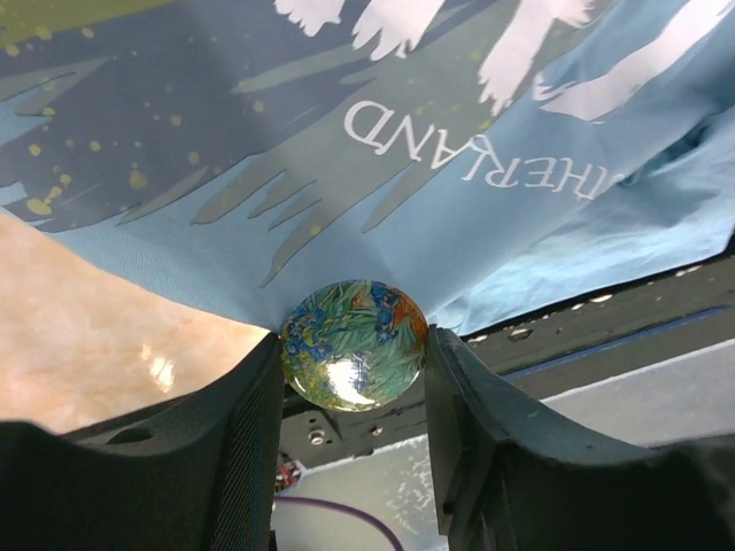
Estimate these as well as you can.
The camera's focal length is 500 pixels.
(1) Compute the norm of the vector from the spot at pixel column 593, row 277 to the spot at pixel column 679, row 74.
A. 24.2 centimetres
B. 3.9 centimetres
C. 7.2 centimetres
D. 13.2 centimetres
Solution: D.
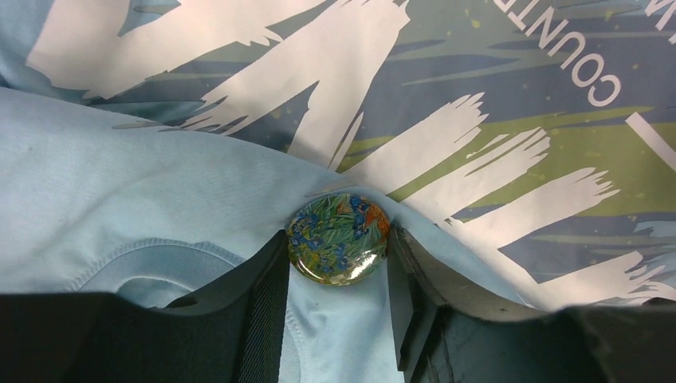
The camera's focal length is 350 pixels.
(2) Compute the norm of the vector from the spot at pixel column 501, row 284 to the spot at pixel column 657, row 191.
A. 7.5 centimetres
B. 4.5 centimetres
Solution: A.
